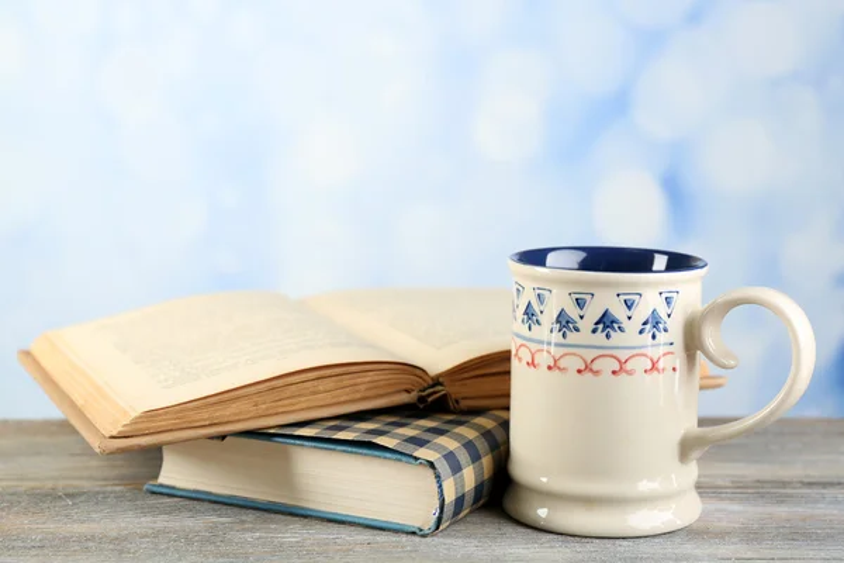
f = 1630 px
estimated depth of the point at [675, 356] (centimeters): 63
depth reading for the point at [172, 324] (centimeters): 77
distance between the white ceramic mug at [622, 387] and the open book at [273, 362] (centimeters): 15
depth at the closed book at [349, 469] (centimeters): 66
